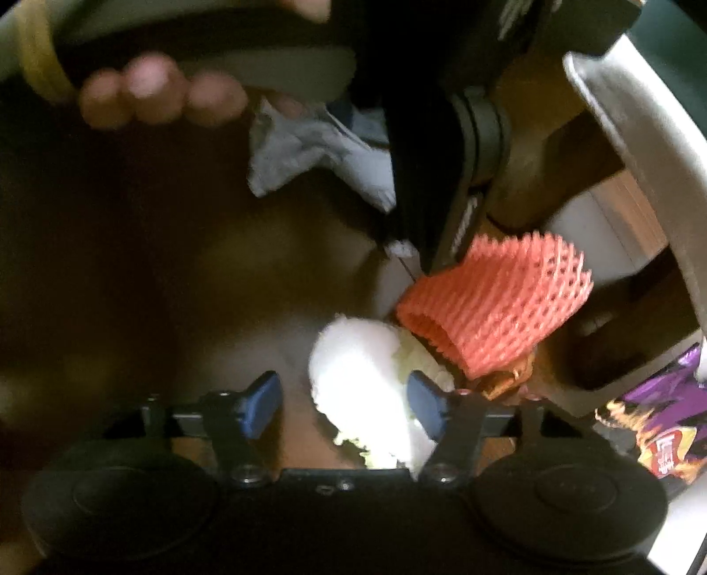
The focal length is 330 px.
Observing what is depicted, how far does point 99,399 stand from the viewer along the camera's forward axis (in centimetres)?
16.0

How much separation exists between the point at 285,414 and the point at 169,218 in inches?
6.07

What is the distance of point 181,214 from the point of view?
0.205 meters

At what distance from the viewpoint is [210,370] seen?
0.183m

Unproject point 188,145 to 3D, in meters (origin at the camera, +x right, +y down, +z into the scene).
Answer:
(-0.126, -0.120, 0.212)

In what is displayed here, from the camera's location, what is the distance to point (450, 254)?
6.03 inches

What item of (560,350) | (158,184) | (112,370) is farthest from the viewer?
(560,350)

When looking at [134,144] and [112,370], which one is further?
[134,144]

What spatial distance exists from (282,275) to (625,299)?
37.2 cm

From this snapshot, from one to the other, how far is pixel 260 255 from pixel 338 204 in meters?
0.068

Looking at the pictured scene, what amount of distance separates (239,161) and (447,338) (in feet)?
0.630

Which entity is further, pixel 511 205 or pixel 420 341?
pixel 511 205

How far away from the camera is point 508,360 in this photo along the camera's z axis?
159 mm

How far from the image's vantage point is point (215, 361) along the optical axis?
7.32 inches

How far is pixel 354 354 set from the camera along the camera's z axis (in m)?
0.177

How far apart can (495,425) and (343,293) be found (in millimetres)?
144

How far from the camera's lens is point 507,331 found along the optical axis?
0.153 m

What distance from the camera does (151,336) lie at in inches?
7.04

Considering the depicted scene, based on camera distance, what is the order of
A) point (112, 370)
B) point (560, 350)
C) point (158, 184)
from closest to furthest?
point (112, 370) < point (158, 184) < point (560, 350)

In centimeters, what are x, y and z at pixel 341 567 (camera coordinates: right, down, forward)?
(-0.1, 3.7, 3.4)

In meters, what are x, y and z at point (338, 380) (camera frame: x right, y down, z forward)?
(-0.007, 0.043, 0.173)

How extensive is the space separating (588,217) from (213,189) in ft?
1.259
